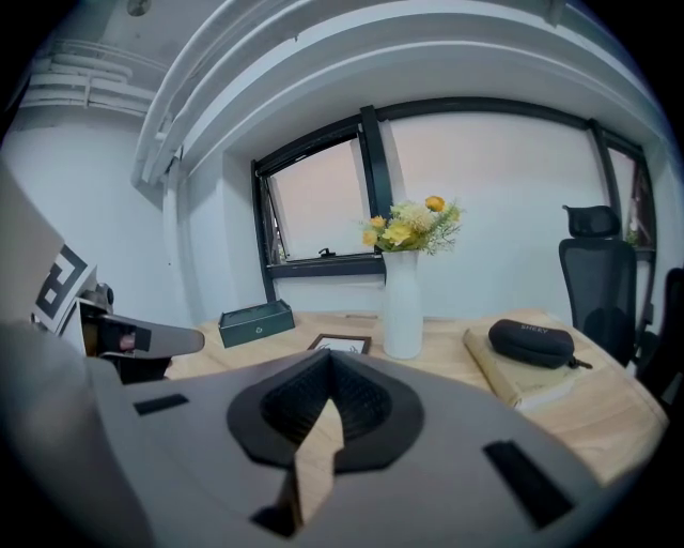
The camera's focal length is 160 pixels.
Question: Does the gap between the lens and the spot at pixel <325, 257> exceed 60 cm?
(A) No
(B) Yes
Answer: (B)

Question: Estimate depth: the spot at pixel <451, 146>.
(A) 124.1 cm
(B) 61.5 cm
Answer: (B)

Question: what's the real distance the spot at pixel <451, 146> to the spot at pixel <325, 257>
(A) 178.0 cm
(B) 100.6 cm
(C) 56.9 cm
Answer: (B)

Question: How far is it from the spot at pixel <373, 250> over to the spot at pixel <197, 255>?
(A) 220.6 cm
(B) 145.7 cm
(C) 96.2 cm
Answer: (B)

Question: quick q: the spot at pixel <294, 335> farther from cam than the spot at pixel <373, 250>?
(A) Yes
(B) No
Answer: (B)

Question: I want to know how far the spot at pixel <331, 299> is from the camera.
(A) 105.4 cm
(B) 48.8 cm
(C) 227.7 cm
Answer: (A)

